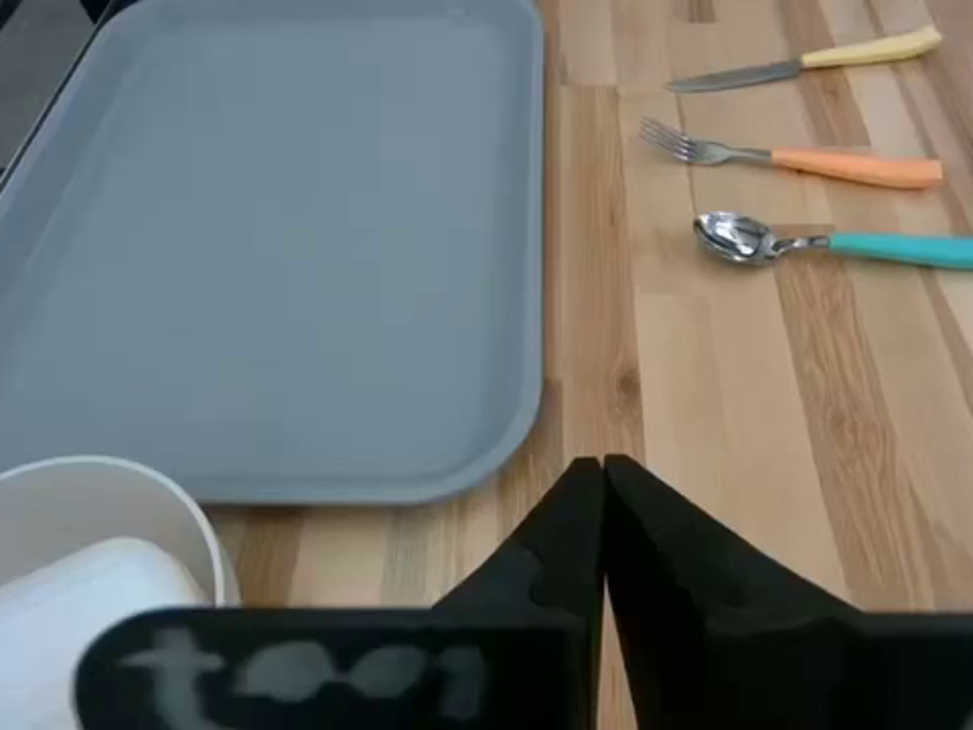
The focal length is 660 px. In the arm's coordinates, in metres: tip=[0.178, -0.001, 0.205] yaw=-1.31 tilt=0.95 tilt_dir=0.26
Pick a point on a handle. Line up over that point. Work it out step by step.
Handle: at (941, 252)
Where the gripper would land: (579, 693)
Offset right in the picture ≈ 0.231 m
Offset up in the picture ≈ 0.241 m
Picture right, in the arm's axes = (cos(yaw), sin(yaw)) = (cos(-1.31), sin(-1.31)) = (0.258, -0.966)
Picture up, in the arm's axes = (-sin(yaw), cos(yaw)) = (0.966, 0.258)
Move = offset right × picture right + offset up × picture up = 0.231 × (0.258, -0.966) + 0.241 × (0.966, 0.258) = (0.292, -0.161) m
Target = tip + move = (0.178, -0.001) + (0.292, -0.161) = (0.470, -0.162) m
Length of the move = √(0.292² + (-0.161)²) = 0.333 m
Already lined up (within 0.02 m)? 0.333 ≥ 0.02, so no
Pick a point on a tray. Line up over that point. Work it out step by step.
Tray: at (240, 311)
Where the gripper would land: (579, 693)
Offset right in the picture ≈ -0.201 m
Offset up in the picture ≈ 0.211 m
Picture right, in the arm's axes = (cos(yaw), sin(yaw)) = (cos(-1.31), sin(-1.31)) = (0.258, -0.966)
Picture up, in the arm's axes = (-sin(yaw), cos(yaw)) = (0.966, 0.258)
Move = offset right × picture right + offset up × picture up = -0.201 × (0.258, -0.966) + 0.211 × (0.966, 0.258) = (0.152, 0.249) m
Target = tip + move = (0.178, -0.001) + (0.152, 0.249) = (0.330, 0.248) m
Length of the move = √(0.152² + 0.249²) = 0.292 m
Already lined up (within 0.02 m)? 0.292 ≥ 0.02, so no
